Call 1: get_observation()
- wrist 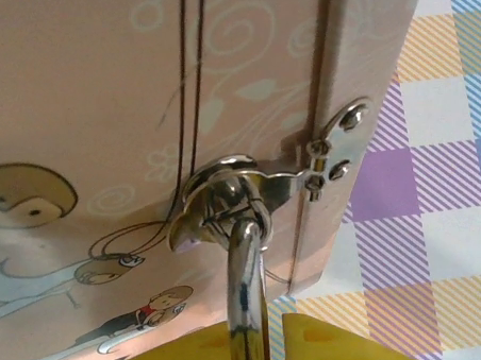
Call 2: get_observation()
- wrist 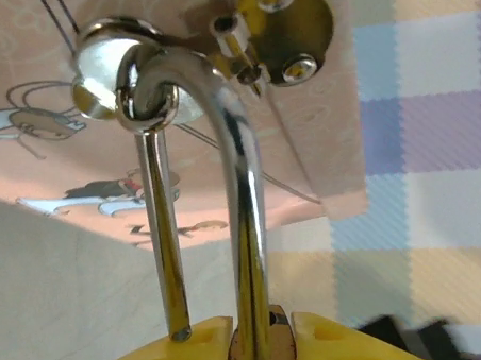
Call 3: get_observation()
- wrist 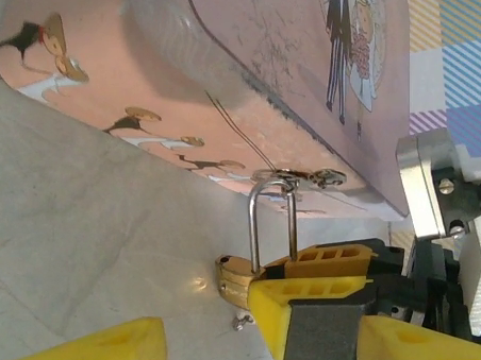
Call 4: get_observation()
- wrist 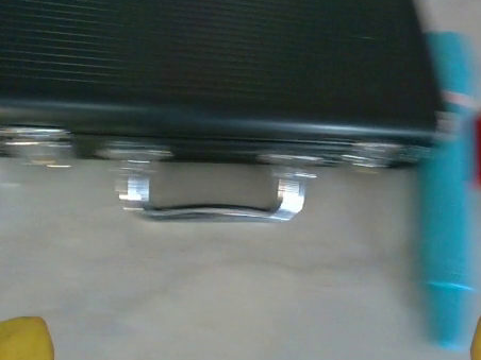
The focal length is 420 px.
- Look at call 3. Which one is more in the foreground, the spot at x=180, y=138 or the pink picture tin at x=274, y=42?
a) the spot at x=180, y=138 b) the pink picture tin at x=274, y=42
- b
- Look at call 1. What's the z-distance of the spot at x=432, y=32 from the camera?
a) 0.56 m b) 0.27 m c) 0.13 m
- a
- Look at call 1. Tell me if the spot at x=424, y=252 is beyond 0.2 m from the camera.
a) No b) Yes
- b
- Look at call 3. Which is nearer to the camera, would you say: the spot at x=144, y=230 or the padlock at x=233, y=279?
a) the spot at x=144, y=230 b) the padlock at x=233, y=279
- a
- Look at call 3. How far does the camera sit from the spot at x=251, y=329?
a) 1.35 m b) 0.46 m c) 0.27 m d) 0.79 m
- c
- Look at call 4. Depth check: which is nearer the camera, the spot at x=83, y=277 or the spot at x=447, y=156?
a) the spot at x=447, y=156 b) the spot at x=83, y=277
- b
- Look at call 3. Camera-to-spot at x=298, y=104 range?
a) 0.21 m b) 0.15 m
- b
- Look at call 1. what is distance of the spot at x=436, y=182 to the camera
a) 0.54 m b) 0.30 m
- a
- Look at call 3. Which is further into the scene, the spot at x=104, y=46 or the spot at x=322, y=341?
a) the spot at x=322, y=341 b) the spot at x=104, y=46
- a
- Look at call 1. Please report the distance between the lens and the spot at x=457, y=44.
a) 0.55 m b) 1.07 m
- a
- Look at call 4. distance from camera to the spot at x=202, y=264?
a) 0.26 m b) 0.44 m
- a
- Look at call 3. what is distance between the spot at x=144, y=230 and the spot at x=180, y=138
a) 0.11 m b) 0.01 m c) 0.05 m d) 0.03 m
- c
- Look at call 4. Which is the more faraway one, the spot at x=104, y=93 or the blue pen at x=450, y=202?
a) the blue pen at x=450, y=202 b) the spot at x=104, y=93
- a
